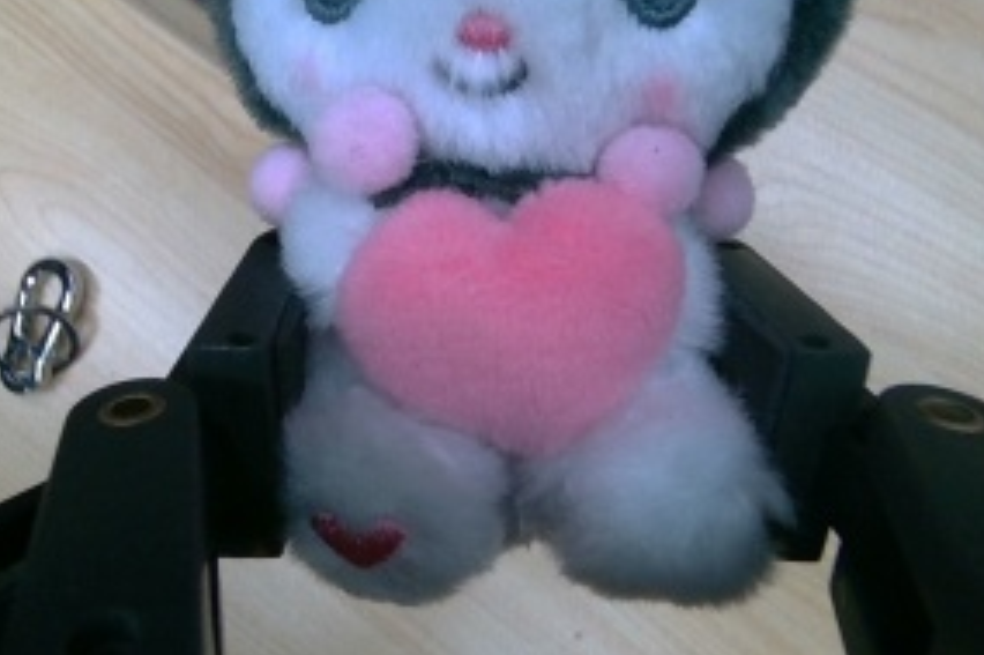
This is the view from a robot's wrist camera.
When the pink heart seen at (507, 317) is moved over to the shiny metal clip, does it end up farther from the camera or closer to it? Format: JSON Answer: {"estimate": "farther"}
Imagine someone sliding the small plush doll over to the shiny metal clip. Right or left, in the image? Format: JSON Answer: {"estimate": "left"}
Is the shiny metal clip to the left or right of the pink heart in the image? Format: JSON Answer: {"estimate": "left"}
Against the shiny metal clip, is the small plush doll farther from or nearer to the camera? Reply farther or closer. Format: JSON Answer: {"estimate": "closer"}
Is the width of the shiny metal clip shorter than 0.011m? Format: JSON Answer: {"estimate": false}
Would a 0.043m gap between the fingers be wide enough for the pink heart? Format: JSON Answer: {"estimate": true}
